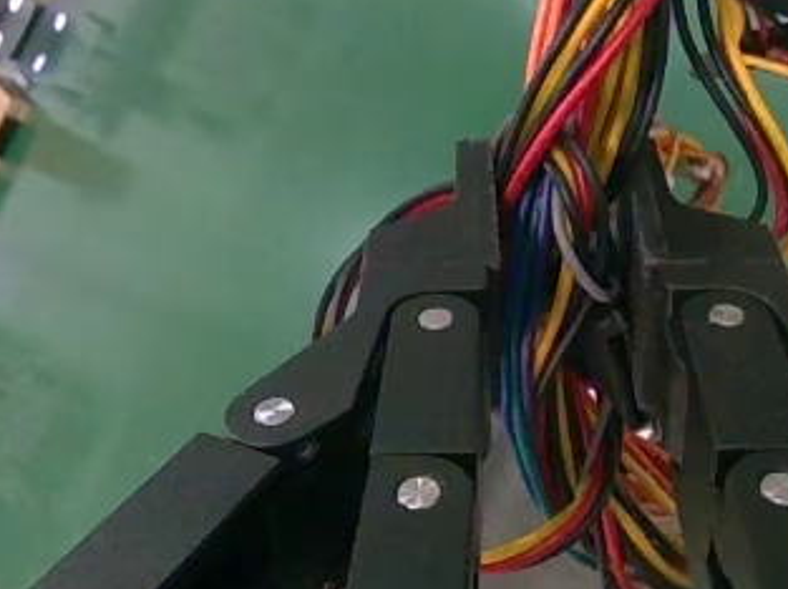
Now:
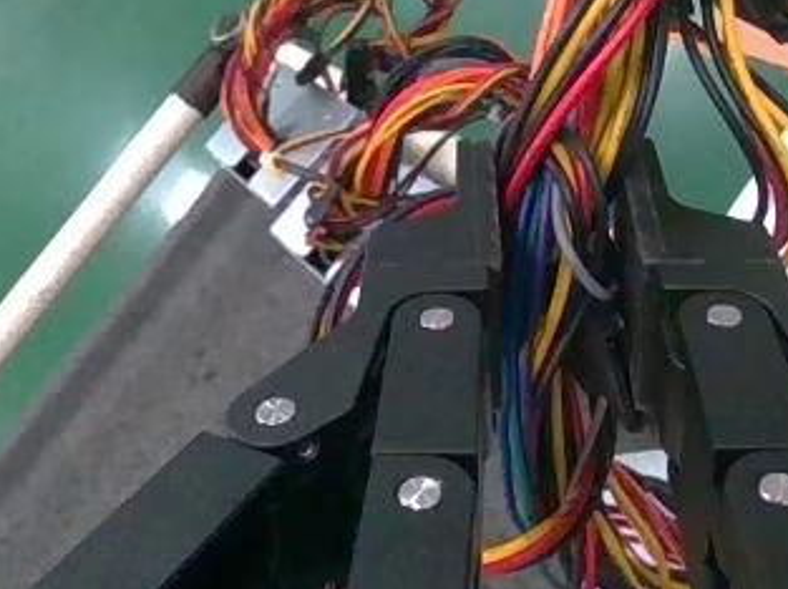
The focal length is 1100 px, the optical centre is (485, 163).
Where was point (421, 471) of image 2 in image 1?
on the gripper
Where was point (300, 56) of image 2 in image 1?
hidden
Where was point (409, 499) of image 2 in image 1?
on the gripper
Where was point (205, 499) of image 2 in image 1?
on the gripper
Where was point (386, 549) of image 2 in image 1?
on the gripper
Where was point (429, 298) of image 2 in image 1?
on the gripper
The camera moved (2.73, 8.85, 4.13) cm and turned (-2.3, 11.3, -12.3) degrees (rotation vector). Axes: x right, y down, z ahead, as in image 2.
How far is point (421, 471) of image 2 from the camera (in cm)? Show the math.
Same point in image 1: it moves with the camera, so can't triangulate
Estimated depth ≈ 9.9 cm
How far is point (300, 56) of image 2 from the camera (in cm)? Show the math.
Same point in image 1: hidden, so can't triangulate
Estimated depth ≈ 57.3 cm
